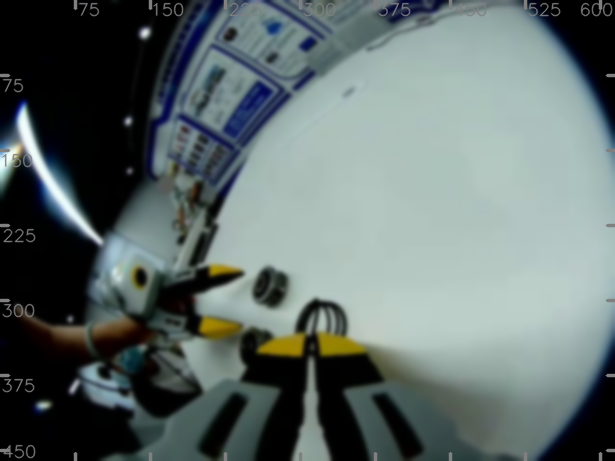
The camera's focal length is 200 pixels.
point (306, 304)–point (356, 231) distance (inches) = 3.0
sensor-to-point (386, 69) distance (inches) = 11.1
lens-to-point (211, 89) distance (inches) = 70.3
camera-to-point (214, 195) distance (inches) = 91.6
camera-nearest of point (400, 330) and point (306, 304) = point (400, 330)
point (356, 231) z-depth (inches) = 6.5
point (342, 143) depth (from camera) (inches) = 10.2
